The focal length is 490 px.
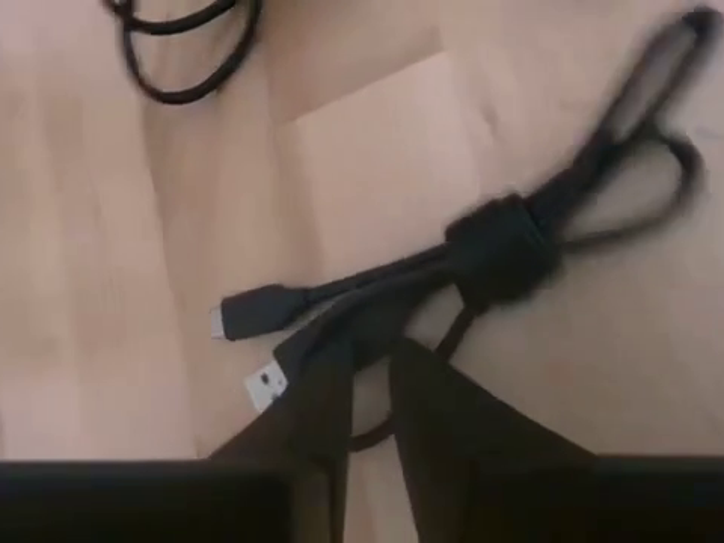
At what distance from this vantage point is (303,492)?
0.034 meters

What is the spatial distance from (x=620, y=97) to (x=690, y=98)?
0.44 inches

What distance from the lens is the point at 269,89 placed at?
0.129m

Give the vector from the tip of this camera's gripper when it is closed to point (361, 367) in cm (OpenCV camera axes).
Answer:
(-0.3, 0.3, 0.3)

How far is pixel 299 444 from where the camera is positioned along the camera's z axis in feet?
0.198

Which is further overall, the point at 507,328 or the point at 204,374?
the point at 204,374

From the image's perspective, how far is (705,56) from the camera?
0.092 metres

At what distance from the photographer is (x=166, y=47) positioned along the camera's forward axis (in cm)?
14.5

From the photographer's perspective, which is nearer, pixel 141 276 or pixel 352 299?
pixel 352 299

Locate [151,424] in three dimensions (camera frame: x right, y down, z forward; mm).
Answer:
(-63, 45, 141)

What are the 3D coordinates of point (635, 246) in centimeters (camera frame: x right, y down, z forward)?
(5.1, -0.5, 9.5)

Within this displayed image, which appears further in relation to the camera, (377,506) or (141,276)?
(141,276)

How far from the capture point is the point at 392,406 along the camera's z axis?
10.4 cm

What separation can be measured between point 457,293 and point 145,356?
95 millimetres

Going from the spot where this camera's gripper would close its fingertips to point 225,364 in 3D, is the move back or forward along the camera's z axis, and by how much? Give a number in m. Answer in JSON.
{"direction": "forward", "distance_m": 0.021}

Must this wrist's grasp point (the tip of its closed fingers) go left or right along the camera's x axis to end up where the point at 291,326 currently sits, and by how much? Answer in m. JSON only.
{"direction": "left", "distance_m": 0.021}

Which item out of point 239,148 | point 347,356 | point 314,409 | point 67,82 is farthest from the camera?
point 67,82

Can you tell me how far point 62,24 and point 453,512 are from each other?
0.194 metres

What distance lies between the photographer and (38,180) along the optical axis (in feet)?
0.547

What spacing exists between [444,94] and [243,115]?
0.055 meters

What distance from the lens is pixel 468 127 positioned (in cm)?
10.8

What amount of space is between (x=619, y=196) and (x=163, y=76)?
12.7 cm

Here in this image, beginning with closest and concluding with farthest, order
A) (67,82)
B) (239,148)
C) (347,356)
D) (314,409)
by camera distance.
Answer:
(314,409), (347,356), (239,148), (67,82)

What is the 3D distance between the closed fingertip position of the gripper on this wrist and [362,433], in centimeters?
1.9

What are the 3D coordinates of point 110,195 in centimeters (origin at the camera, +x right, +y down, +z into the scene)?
(-8.1, -2.5, 15.2)

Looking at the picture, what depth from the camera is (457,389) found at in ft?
0.263

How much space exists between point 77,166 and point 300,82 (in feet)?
0.288
